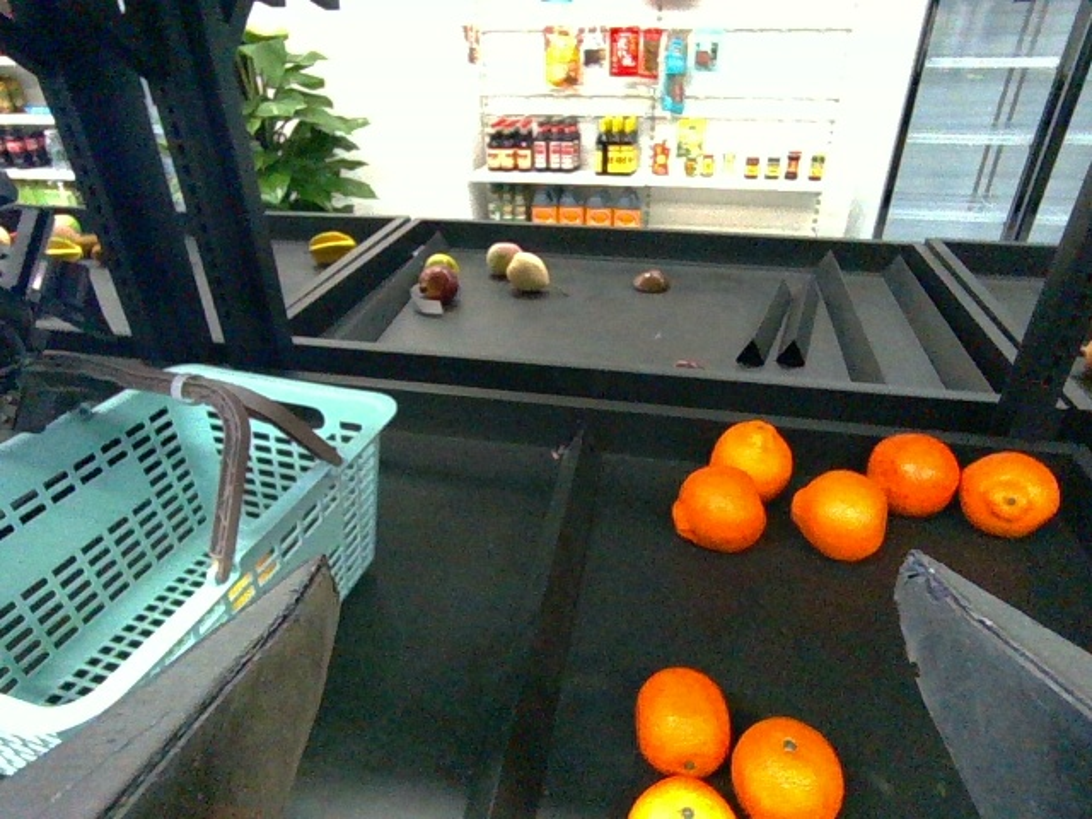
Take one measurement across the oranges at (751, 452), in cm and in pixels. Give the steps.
True size ≈ 8.8 cm
Edge pixels: (723, 433), (790, 478)
Size in the image = √((790 - 723)² + (478 - 433)²) = 81 px
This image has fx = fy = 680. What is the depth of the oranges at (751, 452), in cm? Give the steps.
Distance = focal length × true size / size in the image = 680 × 8.8 / 81 = 73.9 cm
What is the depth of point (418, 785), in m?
0.51
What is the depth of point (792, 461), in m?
0.77
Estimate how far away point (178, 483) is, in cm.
71.8
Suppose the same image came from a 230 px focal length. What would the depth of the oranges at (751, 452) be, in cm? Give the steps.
Distance = focal length × true size / size in the image = 230 × 8.8 / 81 = 25.0 cm
